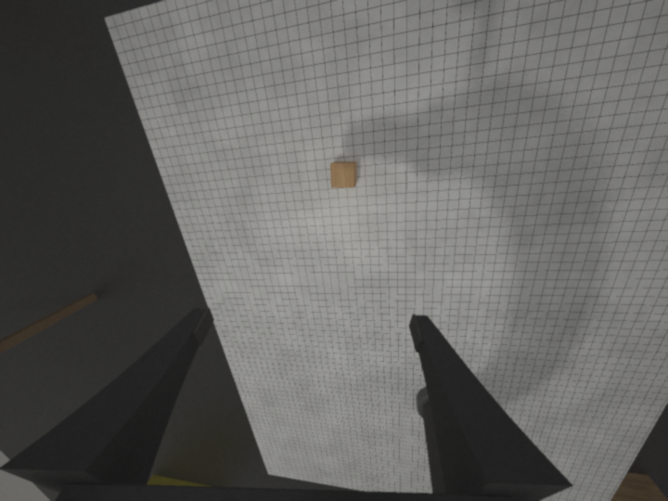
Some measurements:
By my estimate, the block located at (343, 173) is 305 mm from the camera.
From where the picture was taken, the spot at (97, 237) is about 1349 mm away.
Of the spot at (124, 157) and the spot at (660, 336), the one farther from the camera is the spot at (124, 157).
From the lens, the spot at (562, 463) is about 467 mm away.
